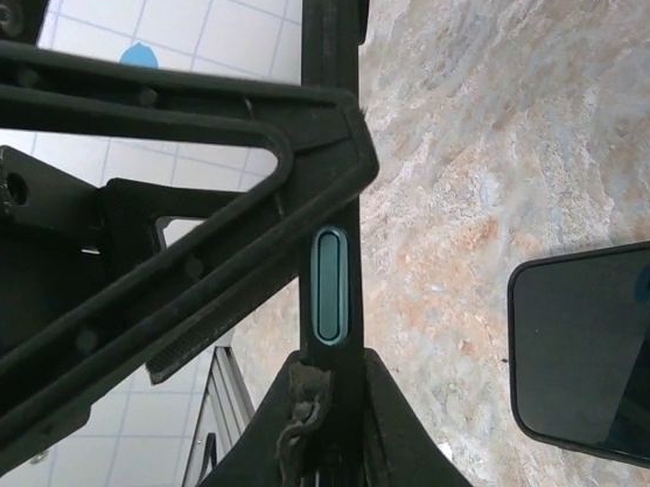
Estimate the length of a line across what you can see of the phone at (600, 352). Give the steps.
Physical span ≈ 7.3 cm
Opposite edges: (600, 250), (600, 456)
Span in the image = 456 − 250 = 206 px
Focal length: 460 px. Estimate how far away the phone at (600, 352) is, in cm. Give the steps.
Distance = focal length × physical span / span in the image = 460 × 7.3 / 206 = 16.3 cm
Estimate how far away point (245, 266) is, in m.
0.062
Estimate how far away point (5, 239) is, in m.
0.107
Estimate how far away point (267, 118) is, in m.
0.069
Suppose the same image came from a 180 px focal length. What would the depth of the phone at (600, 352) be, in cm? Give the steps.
Distance = focal length × physical span / span in the image = 180 × 7.3 / 206 = 6.4 cm
